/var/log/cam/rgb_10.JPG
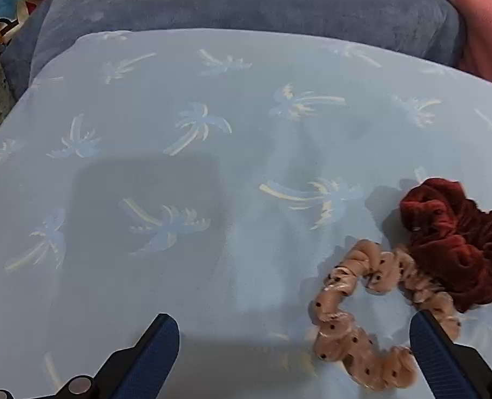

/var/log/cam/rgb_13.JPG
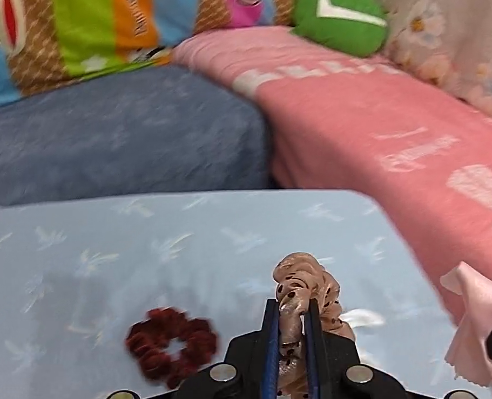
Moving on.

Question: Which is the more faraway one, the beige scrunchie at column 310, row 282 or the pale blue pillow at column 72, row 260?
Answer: the pale blue pillow

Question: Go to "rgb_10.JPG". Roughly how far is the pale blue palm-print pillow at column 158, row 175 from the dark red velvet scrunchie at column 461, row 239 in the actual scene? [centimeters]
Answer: ~17.0 centimeters

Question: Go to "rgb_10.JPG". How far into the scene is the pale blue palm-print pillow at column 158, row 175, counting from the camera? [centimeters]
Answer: ~19.6 centimeters

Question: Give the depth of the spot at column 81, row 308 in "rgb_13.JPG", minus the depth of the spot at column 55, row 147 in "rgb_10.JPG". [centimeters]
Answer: 8.8 centimeters

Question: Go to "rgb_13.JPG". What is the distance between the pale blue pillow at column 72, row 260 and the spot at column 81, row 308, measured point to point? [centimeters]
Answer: ~6.8 centimeters

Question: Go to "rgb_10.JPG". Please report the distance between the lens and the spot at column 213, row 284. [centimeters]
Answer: ~15.6 centimeters

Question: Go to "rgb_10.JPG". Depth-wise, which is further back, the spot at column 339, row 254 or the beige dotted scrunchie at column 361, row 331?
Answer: the spot at column 339, row 254

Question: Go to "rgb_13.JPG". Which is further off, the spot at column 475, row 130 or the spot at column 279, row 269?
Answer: the spot at column 475, row 130

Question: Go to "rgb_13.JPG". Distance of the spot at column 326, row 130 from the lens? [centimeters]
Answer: ~58.6 centimeters

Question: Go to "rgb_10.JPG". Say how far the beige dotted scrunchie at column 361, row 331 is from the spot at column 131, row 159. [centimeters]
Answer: ~16.6 centimeters

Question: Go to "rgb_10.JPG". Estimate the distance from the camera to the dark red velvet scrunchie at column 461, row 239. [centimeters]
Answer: ~13.3 centimeters

